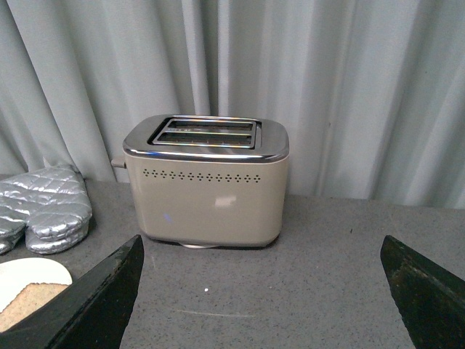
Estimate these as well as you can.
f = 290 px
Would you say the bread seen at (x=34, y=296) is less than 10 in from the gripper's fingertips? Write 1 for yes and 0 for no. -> 0
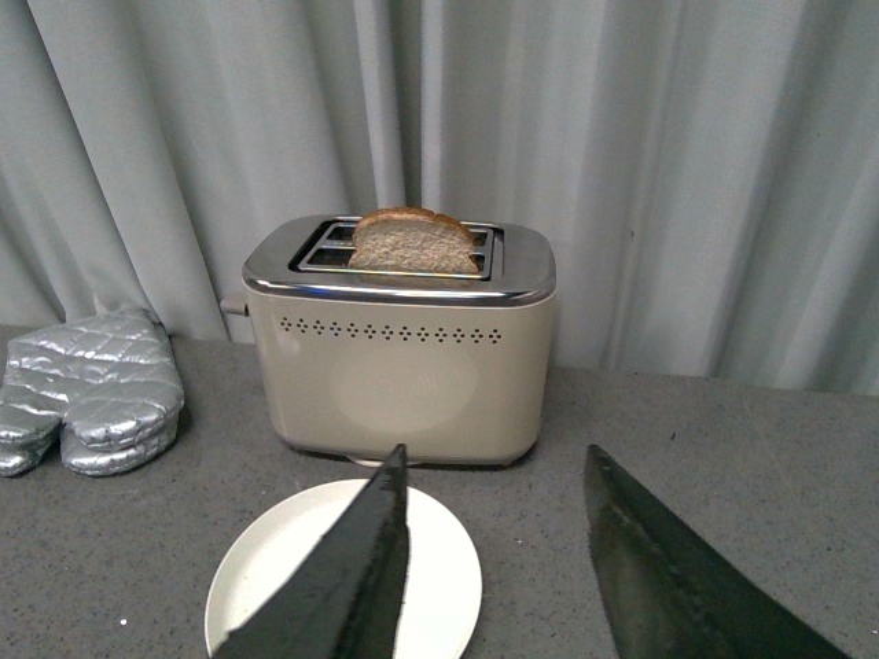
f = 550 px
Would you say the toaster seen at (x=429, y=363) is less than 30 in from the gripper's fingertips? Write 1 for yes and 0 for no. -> 1
